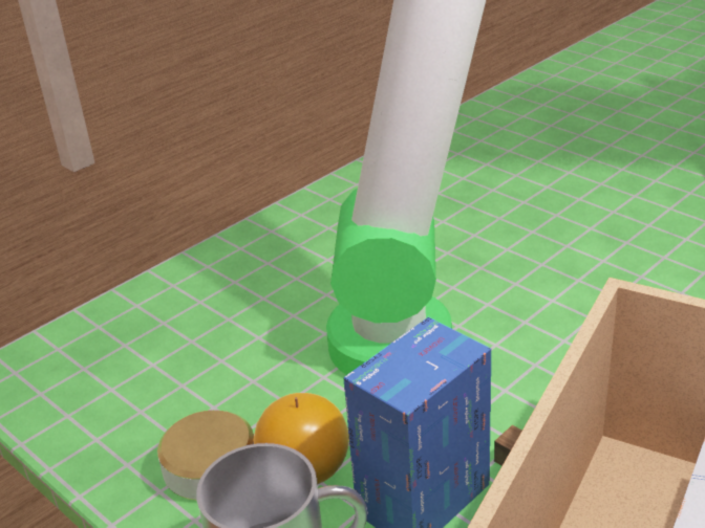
Is it the case that the can @ (199, 447) is closer to the camera than the box @ (421, 426)? (Y/N)
N
What's the range from the camera to the surface at (385, 502) (cm)?
about 79.3 cm
Give me the difference in range between the surface at (611, 150) and the surface at (104, 394), the first being farther. Answer in cm.
about 35.4 cm
So how far away from us is the surface at (70, 260) in this picture (cm)?
about 237.8 cm
Depth to the surface at (622, 480), please. Answer in cm.
about 84.4 cm
I'd like the distance from the camera to the surface at (217, 332). Answer in cm.
about 106.4 cm
